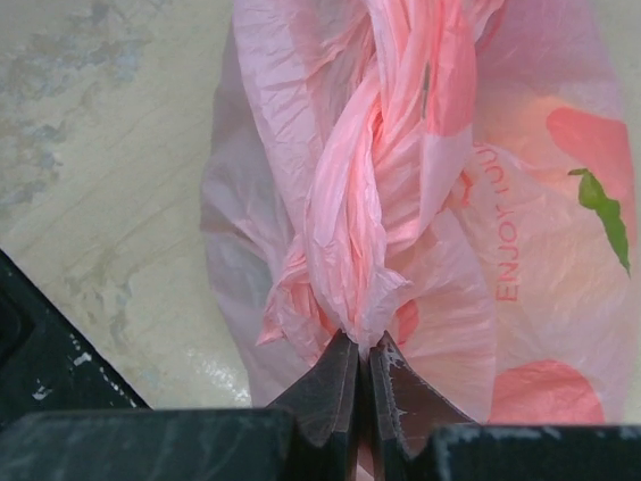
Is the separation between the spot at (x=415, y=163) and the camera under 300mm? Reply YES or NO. YES.
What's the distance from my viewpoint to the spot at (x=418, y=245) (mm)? About 148mm from the camera.
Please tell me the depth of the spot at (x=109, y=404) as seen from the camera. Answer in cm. 28.9cm.
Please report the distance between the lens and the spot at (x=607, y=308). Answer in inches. Its depth is about 7.1in.
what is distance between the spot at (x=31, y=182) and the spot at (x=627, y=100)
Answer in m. Looks like 0.373m.
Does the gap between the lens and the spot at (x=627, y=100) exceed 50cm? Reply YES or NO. NO.
